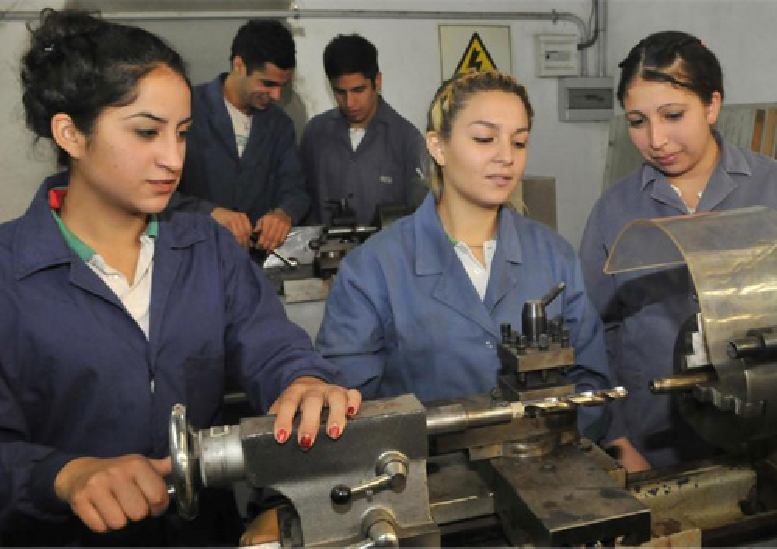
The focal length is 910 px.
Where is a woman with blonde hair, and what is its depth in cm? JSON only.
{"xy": [460, 265], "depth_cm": 169.4}
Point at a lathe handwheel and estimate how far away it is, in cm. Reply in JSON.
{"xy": [182, 464], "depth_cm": 108.0}
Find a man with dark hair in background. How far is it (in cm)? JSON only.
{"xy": [247, 142], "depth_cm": 293.2}
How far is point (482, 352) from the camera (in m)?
1.651
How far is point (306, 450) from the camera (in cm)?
112.2
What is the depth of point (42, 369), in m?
1.392
